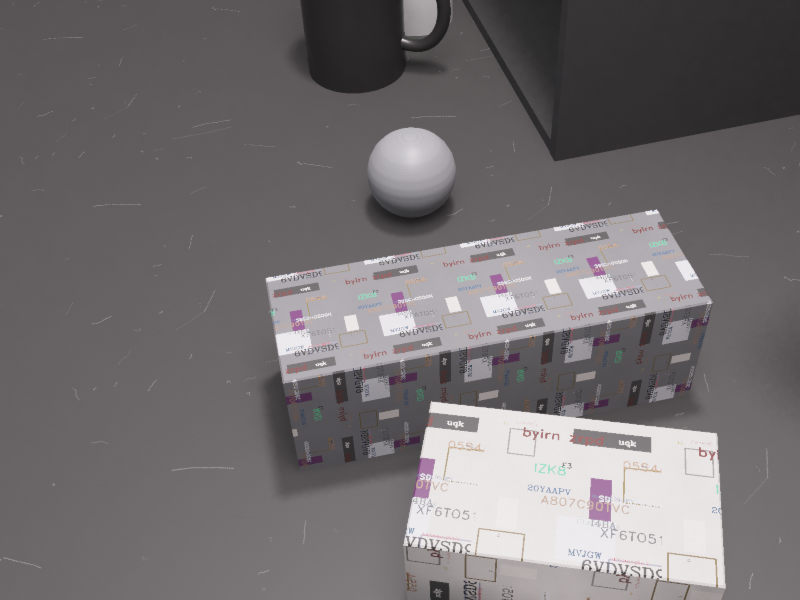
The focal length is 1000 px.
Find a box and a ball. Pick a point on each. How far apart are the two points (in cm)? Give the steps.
Box: pixel (562, 510), depth ≈ 42.2 cm
Ball: pixel (411, 172), depth ≈ 61.0 cm
Difference across the image ≈ 17.7 cm
Depth difference = 61.0 − 42.2 = 18.8 cm
Straight-line distance = √(difference across the image² + depth difference²) = √(17.7² + 18.8²) = 25.8 cm
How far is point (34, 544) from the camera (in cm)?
49.3
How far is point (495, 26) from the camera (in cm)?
79.0
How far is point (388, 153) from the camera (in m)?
0.615
